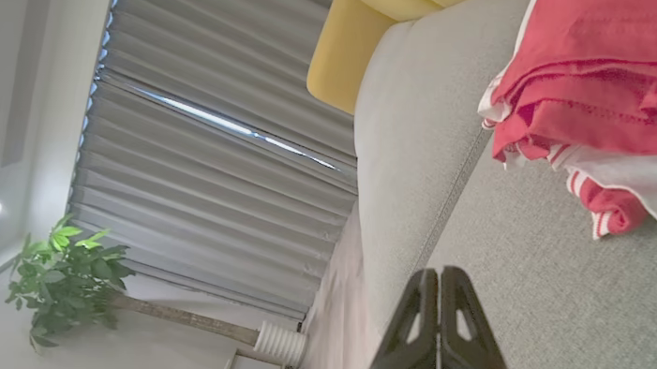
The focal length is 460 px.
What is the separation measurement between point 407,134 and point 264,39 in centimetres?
295.9

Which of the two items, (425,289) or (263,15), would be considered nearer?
(425,289)

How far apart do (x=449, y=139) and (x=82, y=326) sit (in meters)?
3.433

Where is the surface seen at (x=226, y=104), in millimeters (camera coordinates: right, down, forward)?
(-710, -565, 3712)

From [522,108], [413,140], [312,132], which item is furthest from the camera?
[312,132]

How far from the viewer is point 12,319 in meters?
3.259

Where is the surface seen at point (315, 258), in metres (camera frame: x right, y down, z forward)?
(-0.108, 0.636, 4.026)

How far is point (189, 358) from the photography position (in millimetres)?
3348

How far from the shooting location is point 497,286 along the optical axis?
0.253m

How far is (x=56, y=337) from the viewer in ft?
10.537

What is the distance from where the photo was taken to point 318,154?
3771 mm

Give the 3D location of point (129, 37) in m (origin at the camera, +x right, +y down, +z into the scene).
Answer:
(-1.305, -0.972, 3.634)

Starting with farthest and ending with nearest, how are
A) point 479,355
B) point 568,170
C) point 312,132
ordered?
1. point 312,132
2. point 568,170
3. point 479,355

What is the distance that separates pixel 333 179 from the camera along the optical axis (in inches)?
150.38

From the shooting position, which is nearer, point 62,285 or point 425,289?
point 425,289

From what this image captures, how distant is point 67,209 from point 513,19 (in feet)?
13.460

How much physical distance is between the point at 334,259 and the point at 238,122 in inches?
49.41

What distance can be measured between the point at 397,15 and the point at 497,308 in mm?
2003

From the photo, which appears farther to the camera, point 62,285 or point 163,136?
point 163,136

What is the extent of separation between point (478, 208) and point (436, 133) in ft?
1.001

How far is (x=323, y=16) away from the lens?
3472mm

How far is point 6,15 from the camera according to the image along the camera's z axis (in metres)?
3.122

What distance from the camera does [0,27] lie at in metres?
3.110
